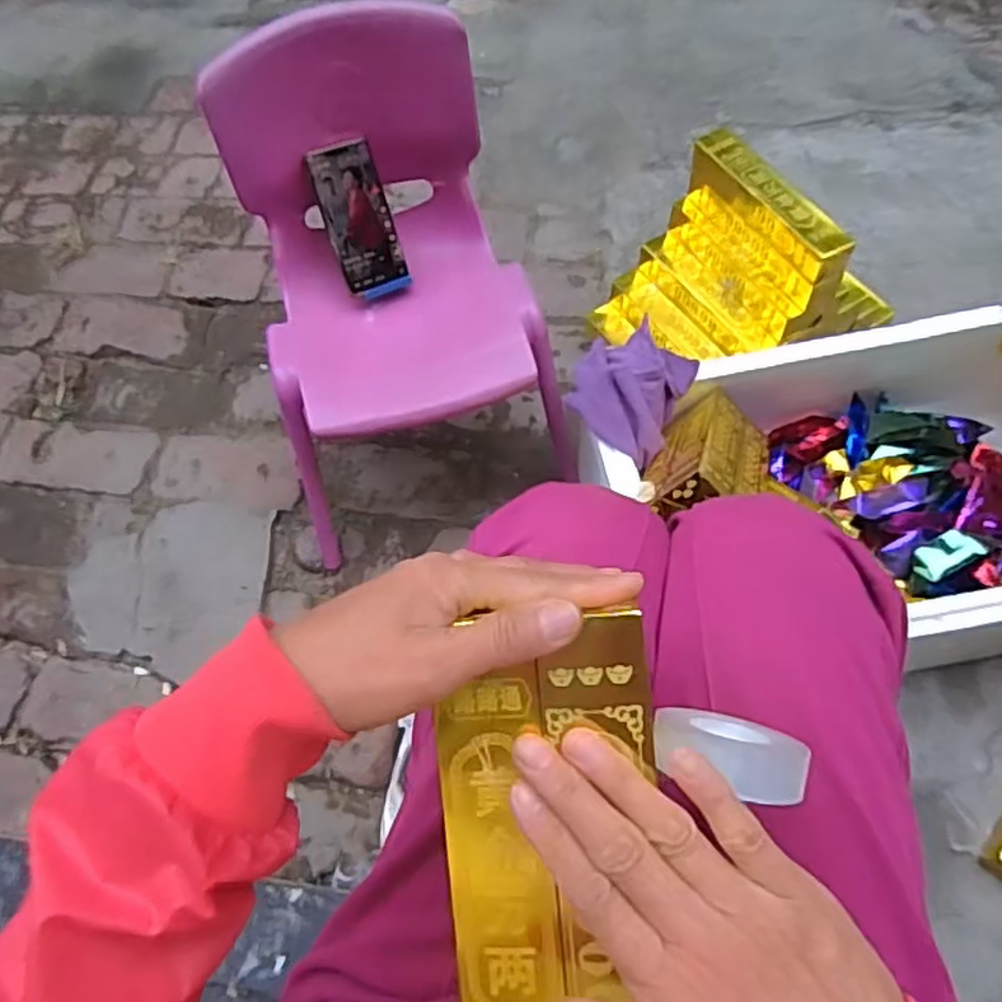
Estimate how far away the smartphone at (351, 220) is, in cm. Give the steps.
Edges: (332, 144), (385, 298)
Real size across the line of sight ≈ 18.2 cm
Apparent size = sqrt((385 - 332)^2 + (298 - 144)^2) = 163 px
Focal length ≈ 770 px
Depth = focal length * real size / apparent size = 770 * 18.2 / 163 = 86.0 cm
